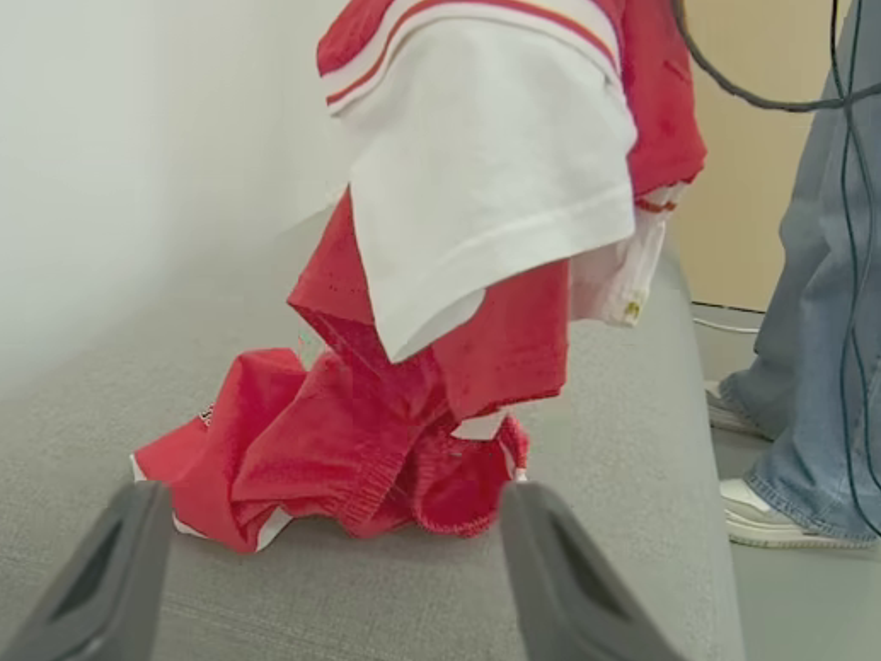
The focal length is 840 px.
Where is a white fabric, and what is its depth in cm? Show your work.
Location: (493, 125)
Endpoints: (354, 222), (619, 86)
Apparent size = √((619 - 354)² + (222 - 86)²) = 298 px
Actual size ≈ 10.0 cm
Depth = focal length · actual size / apparent size = 840 · 10.0 / 298 = 28.2 cm
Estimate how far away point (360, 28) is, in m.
0.301
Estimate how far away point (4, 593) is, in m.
0.510
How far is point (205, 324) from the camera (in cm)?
77.7
